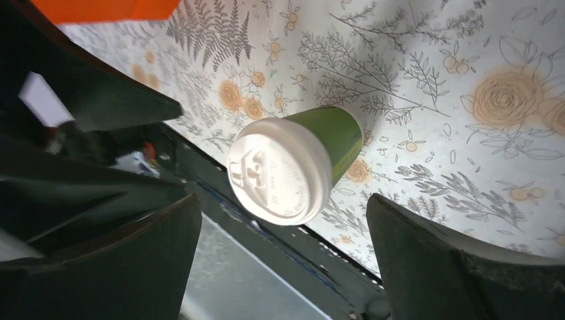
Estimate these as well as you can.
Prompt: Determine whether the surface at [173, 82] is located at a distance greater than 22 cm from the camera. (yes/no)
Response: Yes

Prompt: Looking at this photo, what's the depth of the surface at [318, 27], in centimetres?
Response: Around 27.4 cm.

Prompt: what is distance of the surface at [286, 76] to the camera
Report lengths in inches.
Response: Approximately 12.4 in.

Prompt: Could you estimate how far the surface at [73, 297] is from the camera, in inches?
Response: That's 2.4 in.

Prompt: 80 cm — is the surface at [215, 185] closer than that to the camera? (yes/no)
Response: Yes

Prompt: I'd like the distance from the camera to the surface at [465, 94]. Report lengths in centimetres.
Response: I'd say 22.6 cm.

